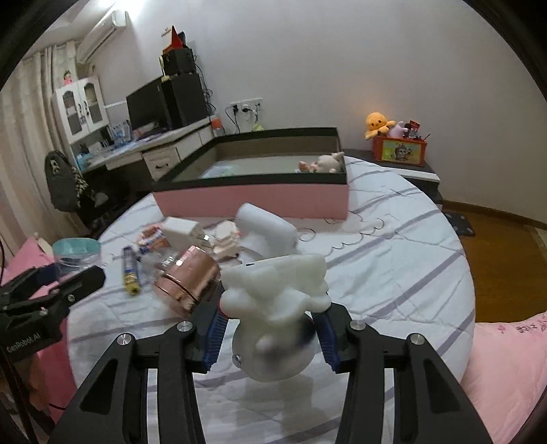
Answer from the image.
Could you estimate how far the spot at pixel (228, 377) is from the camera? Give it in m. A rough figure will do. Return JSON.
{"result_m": 0.12}
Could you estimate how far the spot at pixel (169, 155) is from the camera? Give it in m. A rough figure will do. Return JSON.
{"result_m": 1.06}
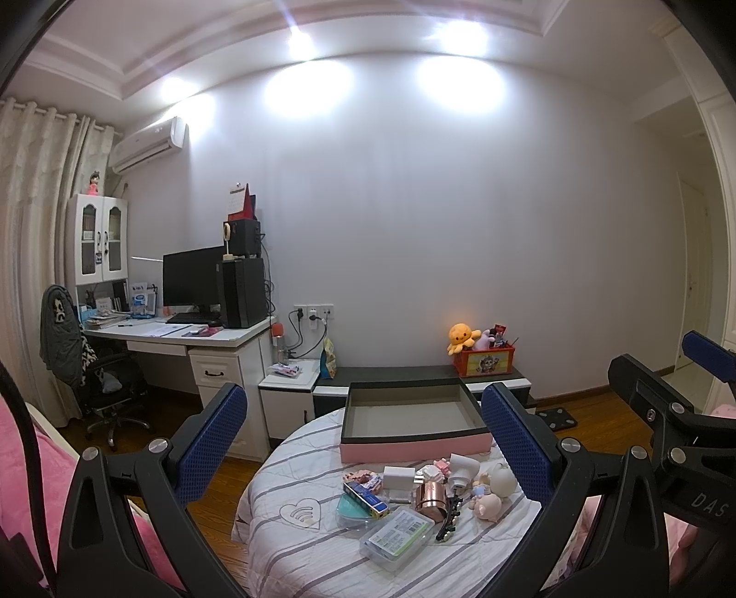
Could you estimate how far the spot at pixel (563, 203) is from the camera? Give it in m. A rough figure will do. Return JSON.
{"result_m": 1.46}
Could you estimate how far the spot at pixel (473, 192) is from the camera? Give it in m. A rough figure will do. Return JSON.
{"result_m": 1.51}
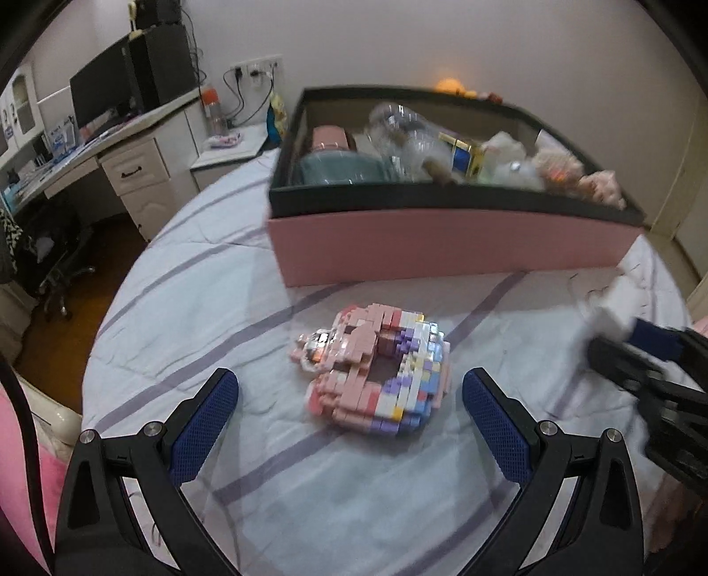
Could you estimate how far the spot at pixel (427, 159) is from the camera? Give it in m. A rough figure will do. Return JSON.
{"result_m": 0.10}
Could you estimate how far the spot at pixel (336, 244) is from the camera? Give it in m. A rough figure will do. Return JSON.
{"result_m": 0.12}
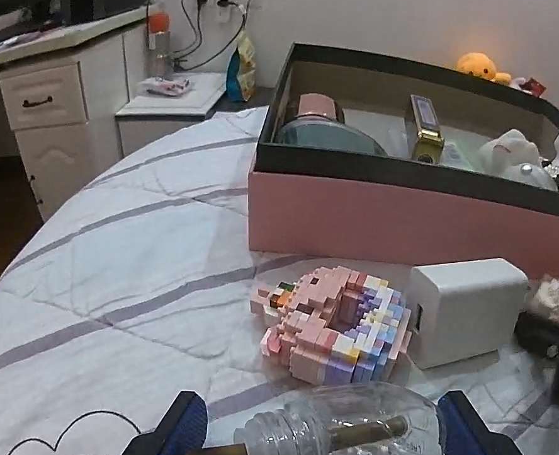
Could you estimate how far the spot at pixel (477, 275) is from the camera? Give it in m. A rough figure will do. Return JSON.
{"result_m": 0.13}
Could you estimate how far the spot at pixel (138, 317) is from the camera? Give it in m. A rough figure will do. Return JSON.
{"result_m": 0.15}
